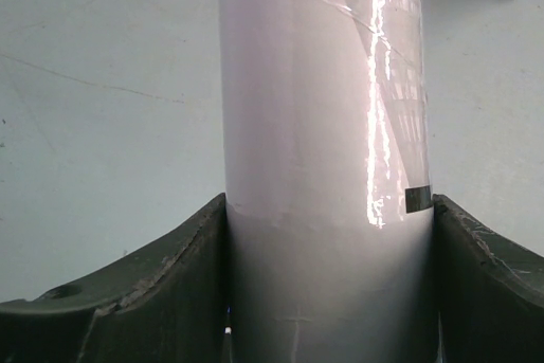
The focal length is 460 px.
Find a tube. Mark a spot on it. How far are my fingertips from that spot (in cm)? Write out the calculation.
Where the fingertips would meet: at (335, 204), depth ≈ 14.9 cm
Tube: at (320, 5), depth ≈ 10.8 cm
Forward = object depth - fingertip depth = 10.8 - 14.9 = -4.1 cm
Right of the fingertips ≈ -0.3 cm
Down from the fingertips ≈ -5.2 cm
Distance = √(forward² + right² + down²) = √((-4.1)² + (-0.3)² + (-5.2)²) = 6.6 cm
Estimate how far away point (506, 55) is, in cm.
42.0
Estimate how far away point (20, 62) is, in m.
0.35
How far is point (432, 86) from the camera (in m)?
0.40
